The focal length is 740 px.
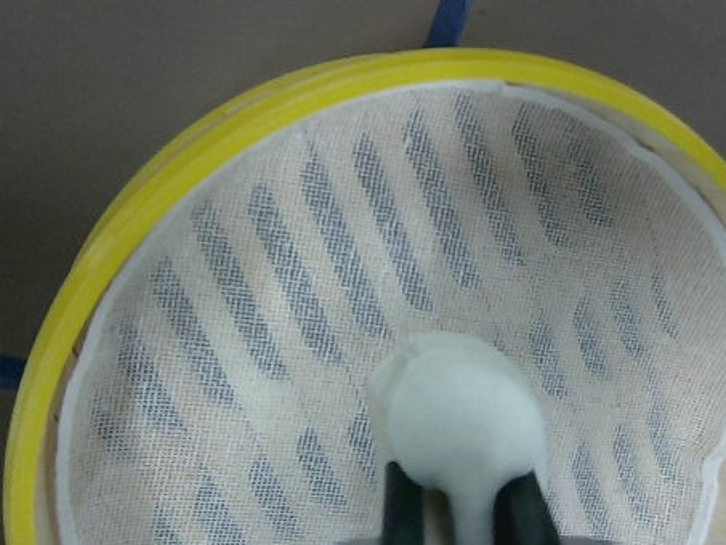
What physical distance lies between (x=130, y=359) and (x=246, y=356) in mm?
31

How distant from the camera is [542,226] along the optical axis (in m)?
0.223

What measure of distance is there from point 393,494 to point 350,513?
0.304 feet

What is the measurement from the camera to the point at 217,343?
210mm

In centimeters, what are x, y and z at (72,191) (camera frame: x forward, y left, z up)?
(21.7, 8.3, 2.3)

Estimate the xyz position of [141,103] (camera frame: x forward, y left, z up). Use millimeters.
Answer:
(215, 63, 49)

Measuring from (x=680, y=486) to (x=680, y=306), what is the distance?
6.3 centimetres

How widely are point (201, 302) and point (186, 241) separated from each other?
0.018 m

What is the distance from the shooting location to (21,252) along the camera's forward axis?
0.715 ft

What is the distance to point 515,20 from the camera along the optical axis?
0.767ft

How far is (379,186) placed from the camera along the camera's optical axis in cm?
20.9

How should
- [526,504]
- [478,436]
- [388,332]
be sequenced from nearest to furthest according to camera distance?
[526,504], [478,436], [388,332]

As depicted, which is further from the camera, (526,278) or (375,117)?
(526,278)

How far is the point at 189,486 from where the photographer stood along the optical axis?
21.6 cm

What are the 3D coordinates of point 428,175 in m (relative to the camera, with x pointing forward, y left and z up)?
(0.211, -0.019, 0.028)

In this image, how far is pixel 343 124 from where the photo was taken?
20.0 cm

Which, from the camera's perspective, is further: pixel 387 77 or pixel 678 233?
pixel 678 233

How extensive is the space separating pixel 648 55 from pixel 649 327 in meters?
0.093

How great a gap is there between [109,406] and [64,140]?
0.075 m

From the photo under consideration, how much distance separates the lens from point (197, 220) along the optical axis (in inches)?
7.83

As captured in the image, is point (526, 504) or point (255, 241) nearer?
point (526, 504)

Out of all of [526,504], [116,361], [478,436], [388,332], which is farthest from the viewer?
[388,332]

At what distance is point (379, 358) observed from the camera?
0.222 metres
